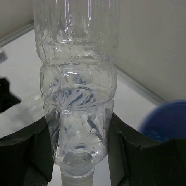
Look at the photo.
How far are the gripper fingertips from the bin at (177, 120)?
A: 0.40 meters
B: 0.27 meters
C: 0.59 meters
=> B
